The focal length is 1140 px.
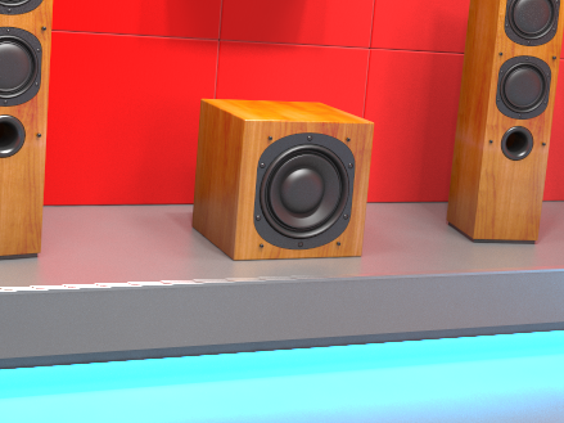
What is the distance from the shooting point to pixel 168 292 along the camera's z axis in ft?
8.67

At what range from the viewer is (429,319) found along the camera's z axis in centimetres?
293

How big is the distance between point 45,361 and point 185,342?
36cm

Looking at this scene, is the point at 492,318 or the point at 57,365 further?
the point at 492,318

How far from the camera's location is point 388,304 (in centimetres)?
287

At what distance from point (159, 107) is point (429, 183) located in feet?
3.16

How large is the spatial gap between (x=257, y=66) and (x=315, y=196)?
67cm

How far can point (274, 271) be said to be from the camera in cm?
281

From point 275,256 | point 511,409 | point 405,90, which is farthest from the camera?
point 405,90

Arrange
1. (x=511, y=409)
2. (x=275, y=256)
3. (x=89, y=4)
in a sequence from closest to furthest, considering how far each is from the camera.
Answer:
(x=511, y=409)
(x=275, y=256)
(x=89, y=4)

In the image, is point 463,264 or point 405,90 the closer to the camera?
point 463,264

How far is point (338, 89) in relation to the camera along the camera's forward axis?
140 inches

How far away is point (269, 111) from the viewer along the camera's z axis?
2.98 meters

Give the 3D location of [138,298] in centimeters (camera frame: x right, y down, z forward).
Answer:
(-32, 20, 262)

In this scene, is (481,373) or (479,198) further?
(479,198)

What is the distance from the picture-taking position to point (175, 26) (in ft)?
10.9

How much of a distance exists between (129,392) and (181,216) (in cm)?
76

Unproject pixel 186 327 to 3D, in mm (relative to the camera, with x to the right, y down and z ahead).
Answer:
(-219, 267, 2681)

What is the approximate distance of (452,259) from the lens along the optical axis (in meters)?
3.07

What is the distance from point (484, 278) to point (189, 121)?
40.0 inches

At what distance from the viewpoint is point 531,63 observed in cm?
317

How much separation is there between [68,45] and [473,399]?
1.47m

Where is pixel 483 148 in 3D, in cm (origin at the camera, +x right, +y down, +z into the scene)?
(57, -18, 320)
